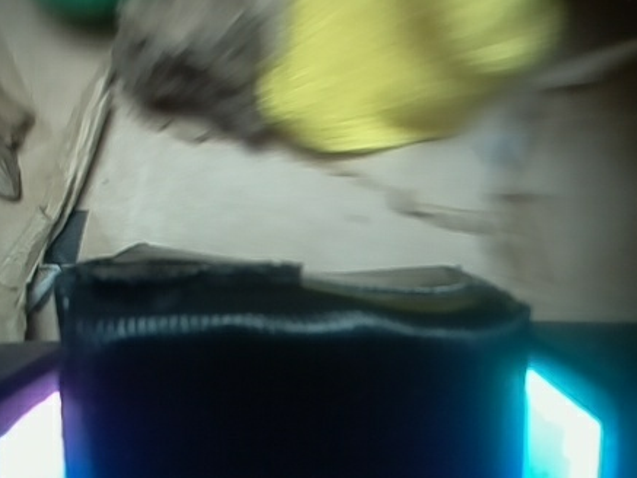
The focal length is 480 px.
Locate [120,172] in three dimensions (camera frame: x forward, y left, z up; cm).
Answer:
(9.9, 4.2, 1.4)

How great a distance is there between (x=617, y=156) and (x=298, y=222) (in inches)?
2.80

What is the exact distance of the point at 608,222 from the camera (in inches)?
4.11

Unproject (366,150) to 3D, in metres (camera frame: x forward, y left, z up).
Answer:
(0.102, -0.010, 0.019)

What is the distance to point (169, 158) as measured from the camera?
3.93 inches

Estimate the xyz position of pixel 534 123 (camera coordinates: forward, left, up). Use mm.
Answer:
(106, -47, 25)

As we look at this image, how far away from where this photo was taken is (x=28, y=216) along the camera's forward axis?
9.6cm

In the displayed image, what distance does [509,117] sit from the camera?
106mm

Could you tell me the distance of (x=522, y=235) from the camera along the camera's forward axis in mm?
105

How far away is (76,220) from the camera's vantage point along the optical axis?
9.7cm

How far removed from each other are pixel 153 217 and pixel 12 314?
36 mm

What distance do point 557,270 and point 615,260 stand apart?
1.3 cm

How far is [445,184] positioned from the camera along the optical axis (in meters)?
0.105

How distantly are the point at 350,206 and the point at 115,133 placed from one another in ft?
0.174

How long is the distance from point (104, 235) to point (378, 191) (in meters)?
0.059

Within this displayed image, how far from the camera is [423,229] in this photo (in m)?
0.104

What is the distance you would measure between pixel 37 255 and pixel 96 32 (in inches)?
1.98

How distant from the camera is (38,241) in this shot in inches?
3.79
